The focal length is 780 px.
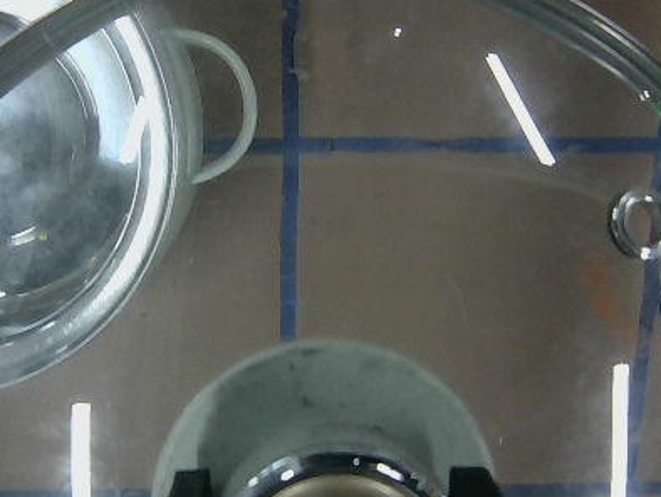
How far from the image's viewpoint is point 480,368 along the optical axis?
0.525 m

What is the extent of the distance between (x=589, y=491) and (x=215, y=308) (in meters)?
0.285

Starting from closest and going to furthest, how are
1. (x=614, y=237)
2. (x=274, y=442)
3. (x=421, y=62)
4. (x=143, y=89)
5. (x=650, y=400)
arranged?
1. (x=274, y=442)
2. (x=143, y=89)
3. (x=421, y=62)
4. (x=614, y=237)
5. (x=650, y=400)

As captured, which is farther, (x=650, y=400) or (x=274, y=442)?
(x=650, y=400)

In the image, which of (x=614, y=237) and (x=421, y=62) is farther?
(x=614, y=237)

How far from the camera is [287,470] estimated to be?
134 millimetres

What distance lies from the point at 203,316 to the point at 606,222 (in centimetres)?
26.2

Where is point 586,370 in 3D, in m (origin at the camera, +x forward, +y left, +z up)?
(0.532, -0.168, -0.080)

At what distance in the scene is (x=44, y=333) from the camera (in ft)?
1.129

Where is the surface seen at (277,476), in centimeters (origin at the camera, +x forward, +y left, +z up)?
(13.4, 0.9, -3.9)

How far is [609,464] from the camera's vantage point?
0.549m

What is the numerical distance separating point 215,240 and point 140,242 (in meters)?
0.128

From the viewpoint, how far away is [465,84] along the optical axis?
47.6cm

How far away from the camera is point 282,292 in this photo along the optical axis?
0.501m

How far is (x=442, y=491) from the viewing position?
140 millimetres

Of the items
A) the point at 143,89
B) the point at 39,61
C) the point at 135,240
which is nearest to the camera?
the point at 39,61

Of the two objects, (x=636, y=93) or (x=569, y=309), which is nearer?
(x=636, y=93)

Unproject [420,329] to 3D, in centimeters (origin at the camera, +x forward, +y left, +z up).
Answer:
(51.5, -5.8, -5.3)

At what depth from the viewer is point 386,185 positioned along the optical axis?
492mm

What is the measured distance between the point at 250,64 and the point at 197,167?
10.2 cm

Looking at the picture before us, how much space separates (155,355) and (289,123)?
17.2cm

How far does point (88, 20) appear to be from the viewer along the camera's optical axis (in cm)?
17.5

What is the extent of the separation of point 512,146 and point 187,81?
0.220 metres
